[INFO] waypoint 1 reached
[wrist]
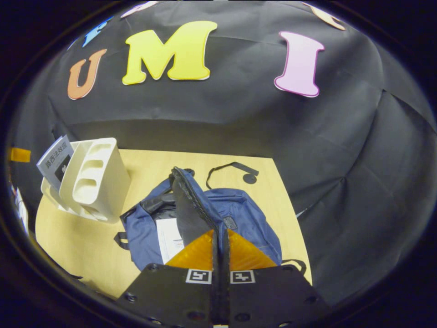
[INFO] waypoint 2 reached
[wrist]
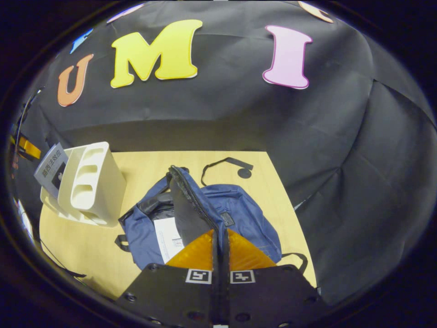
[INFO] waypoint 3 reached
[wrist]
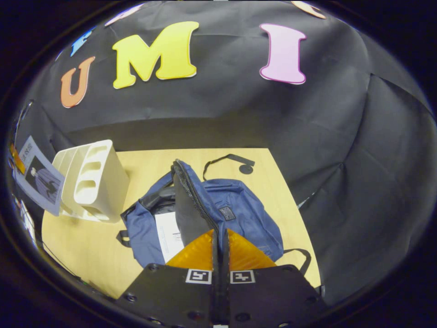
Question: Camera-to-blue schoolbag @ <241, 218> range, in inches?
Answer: 13.7 inches

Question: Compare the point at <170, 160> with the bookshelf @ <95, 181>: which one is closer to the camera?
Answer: the bookshelf @ <95, 181>

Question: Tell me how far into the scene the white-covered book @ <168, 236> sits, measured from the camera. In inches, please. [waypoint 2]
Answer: 13.7 inches

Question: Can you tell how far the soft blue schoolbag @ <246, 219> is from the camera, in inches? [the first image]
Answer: 14.5 inches

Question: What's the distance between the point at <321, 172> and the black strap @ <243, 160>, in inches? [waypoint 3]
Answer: 17.8 inches

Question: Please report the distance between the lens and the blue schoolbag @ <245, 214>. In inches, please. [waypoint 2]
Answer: 15.0 inches

